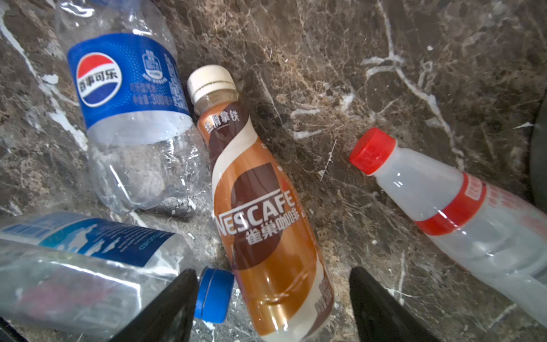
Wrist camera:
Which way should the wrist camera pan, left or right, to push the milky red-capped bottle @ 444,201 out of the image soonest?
left
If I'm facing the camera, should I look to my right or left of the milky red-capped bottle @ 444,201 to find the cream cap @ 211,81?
right
